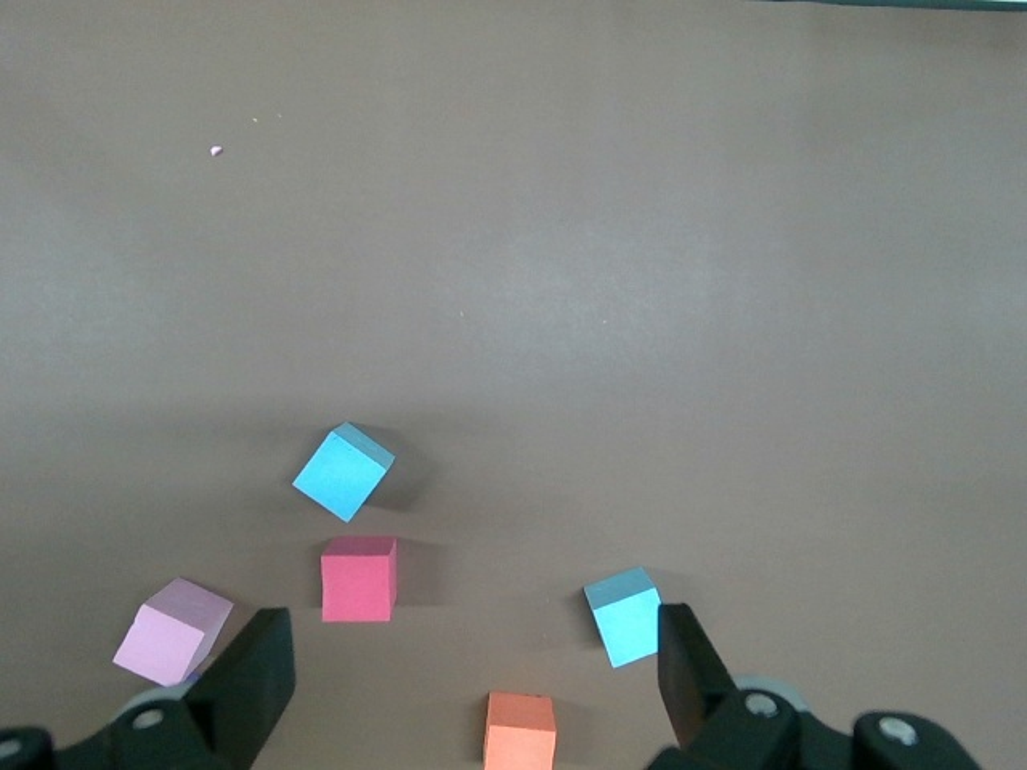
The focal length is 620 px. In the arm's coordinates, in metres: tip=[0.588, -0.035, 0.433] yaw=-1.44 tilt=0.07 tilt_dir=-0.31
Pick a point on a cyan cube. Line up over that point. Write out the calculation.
Cyan cube: pixel (347, 466)
Spot straight below the gripper: (489, 424)
Gap right in the image ≈ -0.122 m
Gap up in the image ≈ -0.026 m
Image right, in the arm's axes = (cos(yaw), sin(yaw)) = (cos(-1.44), sin(-1.44)) = (0.130, -0.991)
Image up, in the arm's axes = (-sin(yaw), cos(yaw)) = (0.991, 0.130)
Move = gap right × image right + gap up × image up = -0.122 × (0.130, -0.991) + (-0.026) × (0.991, 0.130) = (-0.042, 0.118) m
New position = tip + move = (0.588, -0.035) + (-0.042, 0.118) = (0.546, 0.083) m
Length of the move = √((-0.042)² + 0.118²) = 0.125 m
Lined up already (within 0.02 m)? 0.125 ≥ 0.02, so no
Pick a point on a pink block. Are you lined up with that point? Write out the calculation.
Pink block: pixel (358, 565)
Spot straight below the gripper: (489, 424)
Gap right in the image ≈ -0.117 m
Gap up in the image ≈ -0.117 m
Image right, in the arm's axes = (cos(yaw), sin(yaw)) = (cos(-1.44), sin(-1.44)) = (0.130, -0.991)
Image up, in the arm's axes = (-sin(yaw), cos(yaw)) = (0.991, 0.130)
Move = gap right × image right + gap up × image up = -0.117 × (0.130, -0.991) + (-0.117) × (0.991, 0.130) = (-0.131, 0.101) m
New position = tip + move = (0.588, -0.035) + (-0.131, 0.101) = (0.457, 0.066) m
Length of the move = √((-0.131)² + 0.101²) = 0.165 m
Lined up (within 0.02 m)? 0.165 ≥ 0.02, so no
